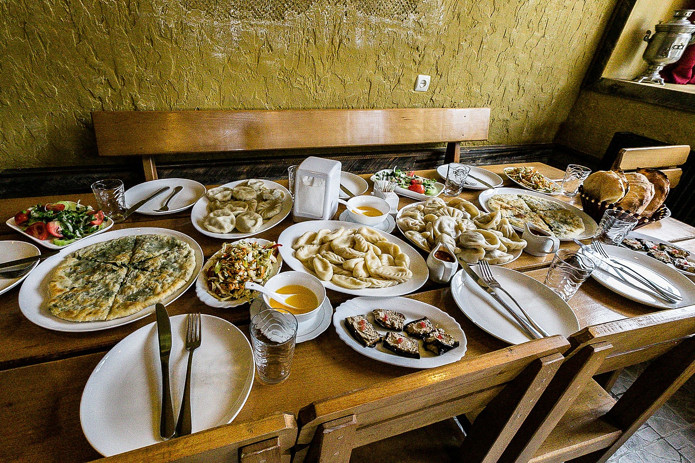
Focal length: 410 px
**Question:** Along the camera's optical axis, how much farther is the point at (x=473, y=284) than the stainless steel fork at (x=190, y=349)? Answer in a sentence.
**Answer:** The point at (x=473, y=284) sits 21.0cm further back.

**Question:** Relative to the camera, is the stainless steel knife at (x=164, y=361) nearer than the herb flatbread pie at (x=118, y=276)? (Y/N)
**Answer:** Y

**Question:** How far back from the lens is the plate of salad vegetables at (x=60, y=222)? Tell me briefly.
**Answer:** About 79.0cm from the camera.

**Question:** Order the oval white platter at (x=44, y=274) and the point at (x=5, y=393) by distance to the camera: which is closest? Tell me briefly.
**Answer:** Looks like the point at (x=5, y=393).

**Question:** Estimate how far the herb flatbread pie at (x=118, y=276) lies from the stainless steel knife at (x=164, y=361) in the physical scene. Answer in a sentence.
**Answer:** They're about 23.9cm apart.

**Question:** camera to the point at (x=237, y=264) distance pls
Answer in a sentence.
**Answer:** The depth is 69.5cm.

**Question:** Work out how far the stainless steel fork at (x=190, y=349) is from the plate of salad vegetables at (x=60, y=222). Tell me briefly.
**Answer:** About 43.6cm, straight-line.

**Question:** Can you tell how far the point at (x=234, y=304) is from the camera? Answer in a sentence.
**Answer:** Its depth is about 66.3cm.

